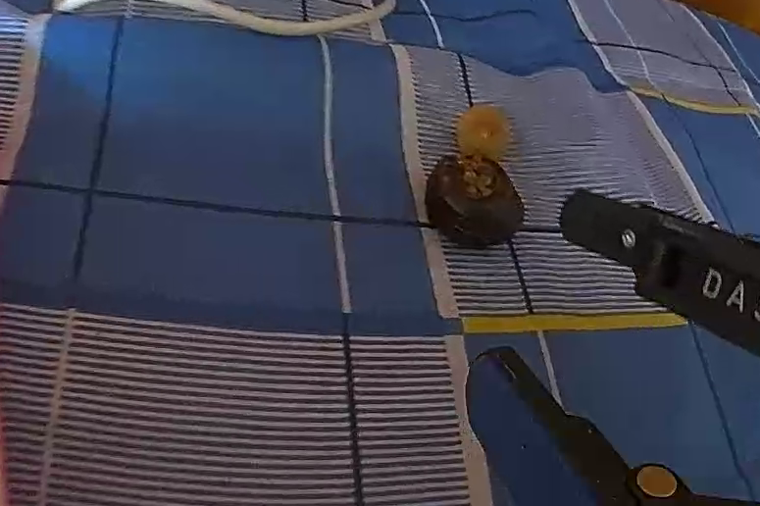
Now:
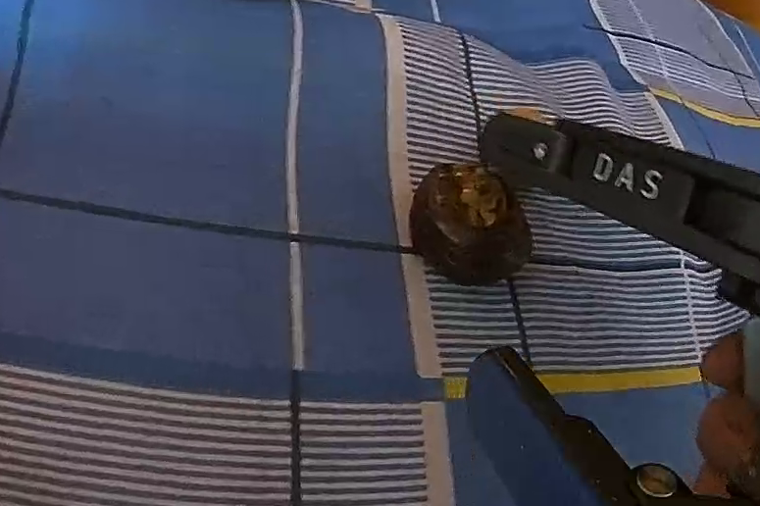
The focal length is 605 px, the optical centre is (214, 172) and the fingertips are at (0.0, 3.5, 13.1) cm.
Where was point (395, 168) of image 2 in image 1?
[410, 163]
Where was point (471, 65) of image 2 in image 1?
[468, 81]
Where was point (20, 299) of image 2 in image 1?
[128, 270]
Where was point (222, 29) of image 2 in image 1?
[266, 63]
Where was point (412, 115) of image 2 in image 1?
[420, 121]
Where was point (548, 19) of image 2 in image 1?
[538, 37]
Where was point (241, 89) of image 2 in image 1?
[284, 109]
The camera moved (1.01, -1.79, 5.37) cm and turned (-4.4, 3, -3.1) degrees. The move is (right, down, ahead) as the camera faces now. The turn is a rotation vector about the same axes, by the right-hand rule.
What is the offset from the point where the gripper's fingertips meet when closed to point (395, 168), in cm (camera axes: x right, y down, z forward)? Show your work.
Match in image 1: (410, 163)
Lens distortion: small
With the camera's turn undone = (410, 163) rotated by (4.4, -3, 3.1) degrees = (378, 127)
Parallax in y = 127 − 168 = -41 px
Pixels from centre = 127 − 172 = -45 px
Depth = (focal length × move down − pixels from centre × move ahead) ÷ parallax = (605 × (-1.79) − (-45) × 5.37) ÷ (-41) = (-1082.95 − (-241.65)) ÷ (-41) = -841.3 ÷ (-41) = 20.5 cm
Right of the camera ≈ 6.3 cm
Down from the camera ≈ -0.1 cm
Offset = (right, down, depth) − fingertips = (6.3, -0.1, 20.5) − (0.0, 3.5, 13.1) = (6.3, -3.6, 7.4) cm
Is that point where the fingertips would close? no
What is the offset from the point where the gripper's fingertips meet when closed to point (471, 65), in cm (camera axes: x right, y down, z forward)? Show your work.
Match in image 1: (468, 81)
Lens distortion: too large to triangulate
Depth by eye ≈ 23.2 cm
Right of the camera ≈ 10.6 cm
Down from the camera ≈ -4.4 cm
Offset = (right, down, depth) − fingertips = (10.6, -4.4, 23.2) − (0.0, 3.5, 13.1) = (10.6, -7.9, 10.1) cm
Is that point where the fingertips would close? no
